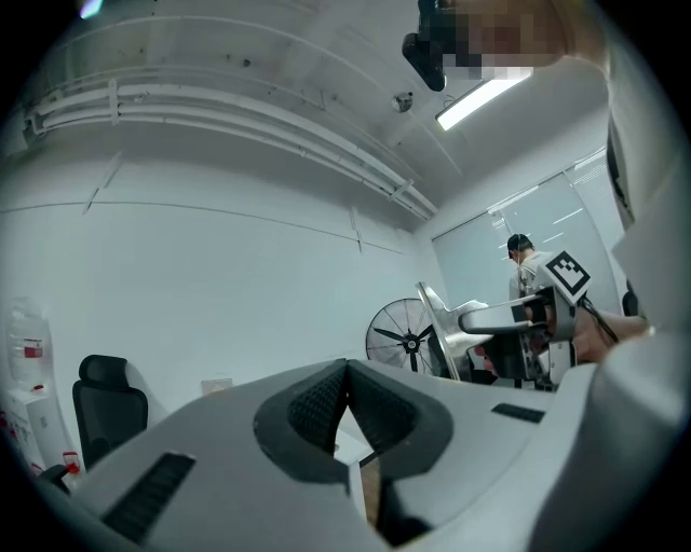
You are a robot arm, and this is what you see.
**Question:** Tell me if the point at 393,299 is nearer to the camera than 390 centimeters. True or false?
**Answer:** True.

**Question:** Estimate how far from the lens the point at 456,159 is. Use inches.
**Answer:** The camera sees the point at 456,159 at a depth of 88.1 inches.

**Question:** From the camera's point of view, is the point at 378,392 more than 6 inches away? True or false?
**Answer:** False.

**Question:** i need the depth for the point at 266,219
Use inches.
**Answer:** In this image, the depth of the point at 266,219 is roughly 49.2 inches.

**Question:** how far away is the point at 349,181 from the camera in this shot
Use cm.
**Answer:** The distance from the camera to the point at 349,181 is 233.7 centimeters.

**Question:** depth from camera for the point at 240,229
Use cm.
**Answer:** In this image, the depth of the point at 240,229 is roughly 108.5 centimeters.

